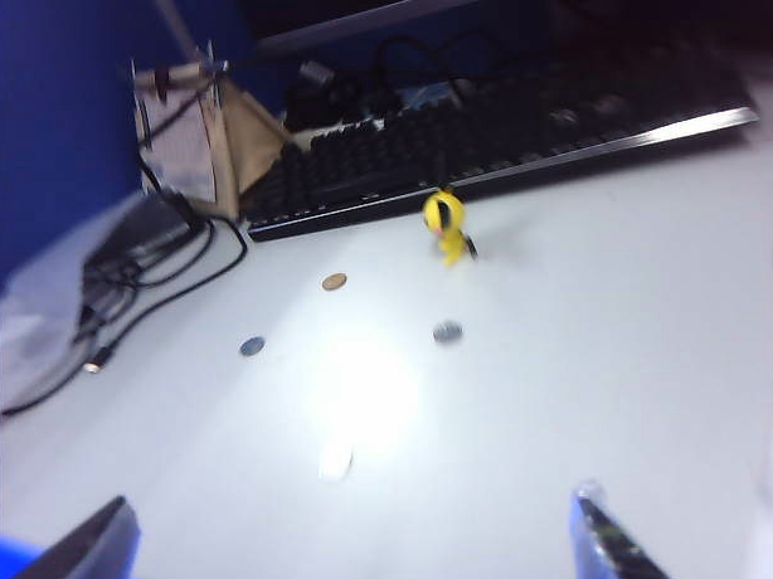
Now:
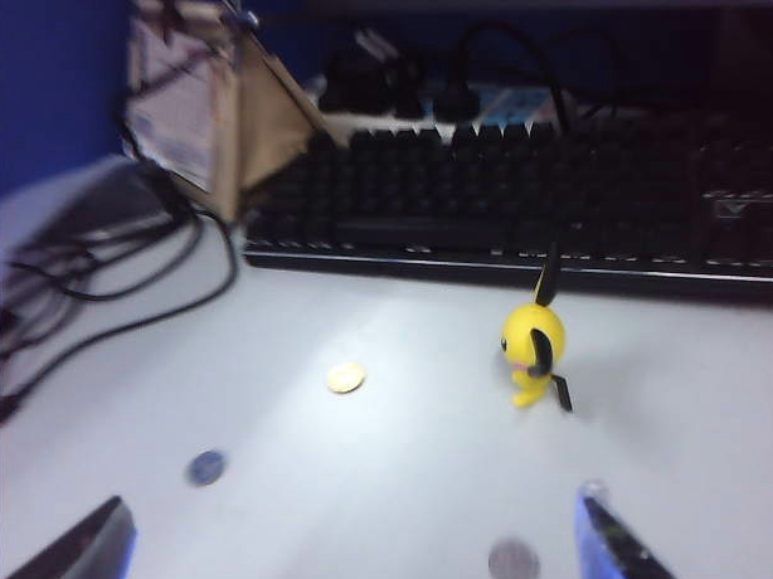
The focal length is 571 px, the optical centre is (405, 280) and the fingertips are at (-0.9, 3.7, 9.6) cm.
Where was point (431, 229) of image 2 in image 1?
[376, 178]
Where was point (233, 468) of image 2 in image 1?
[270, 342]
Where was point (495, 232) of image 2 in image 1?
[419, 169]
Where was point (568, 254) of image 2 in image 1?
[468, 172]
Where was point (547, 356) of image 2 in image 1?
[446, 213]
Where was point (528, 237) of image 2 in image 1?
[439, 166]
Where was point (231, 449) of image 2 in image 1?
[266, 333]
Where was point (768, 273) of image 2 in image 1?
[591, 149]
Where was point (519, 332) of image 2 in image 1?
[431, 208]
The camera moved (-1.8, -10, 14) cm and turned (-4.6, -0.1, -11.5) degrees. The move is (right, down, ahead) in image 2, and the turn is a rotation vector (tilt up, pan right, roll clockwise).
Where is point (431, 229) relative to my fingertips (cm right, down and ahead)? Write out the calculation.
In image 1: (376, 178)
Lens distortion: small
Corrected for the turn = (376, 178) rotated by (4.6, 0.1, 11.5) degrees = (402, 126)
Shift in y = 126 - 229 = -103 px
Pixels from centre = 126 - 280 = -154 px
Depth = (focal length * move down - pixels from centre * move ahead) / shift = (571 * (-10) - (-154) * 14) / (-103) = (-5710 - (-2156)) / (-103) = -3554 / (-103) = 34.5 cm
Right of the camera = (x - centre x) * depth / focal length = (431 - 405) * 34.5 / 571 = 1.6 cm
Down from the camera = (y - centre y) * depth / focal length = (229 - 280) * 34.5 / 571 = -3.1 cm
Offset = (right, down, depth) - fingertips = (1.6, -3.1, 34.5) - (-0.9, 3.7, 9.6) = (2.5, -6.8, 24.9) cm
Between the fingers? no
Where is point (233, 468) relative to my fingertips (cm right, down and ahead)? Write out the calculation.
In image 1: (270, 342)
Lens distortion: small
Corrected for the turn = (270, 342) rotated by (4.6, 0.1, 11.5) degrees = (266, 268)
Shift in y = 268 - 468 = -200 px
Pixels from centre = 268 - 280 = -12 px
Depth = (focal length * move down - pixels from centre * move ahead) / shift = (571 * (-10) - (-12) * 14) / (-200) = (-5710 - (-168)) / (-200) = -5542 / (-200) = 27.7 cm
Right of the camera = (x - centre x) * depth / focal length = (233 - 405) * 27.7 / 571 = -8.3 cm
Down from the camera = (y - centre y) * depth / focal length = (468 - 280) * 27.7 / 571 = 9.1 cm
Offset = (right, down, depth) - fingertips = (-8.3, 9.1, 27.7) - (-0.9, 3.7, 9.6) = (-7.4, 5.4, 18.1) cm
Between the fingers? no
